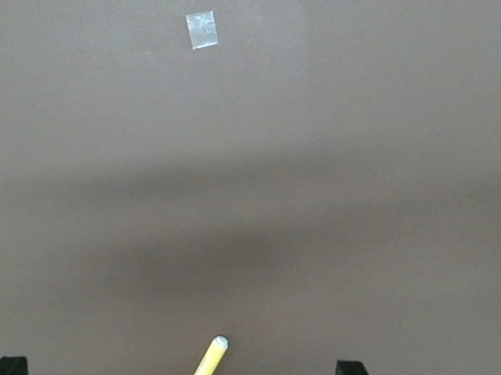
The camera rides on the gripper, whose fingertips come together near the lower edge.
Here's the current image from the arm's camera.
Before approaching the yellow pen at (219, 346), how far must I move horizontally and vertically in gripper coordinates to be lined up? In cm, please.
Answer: The gripper should go 1.3 cm to the right and 13.7 cm down.
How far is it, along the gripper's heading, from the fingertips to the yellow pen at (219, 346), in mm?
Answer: 337 mm from the fingertips.
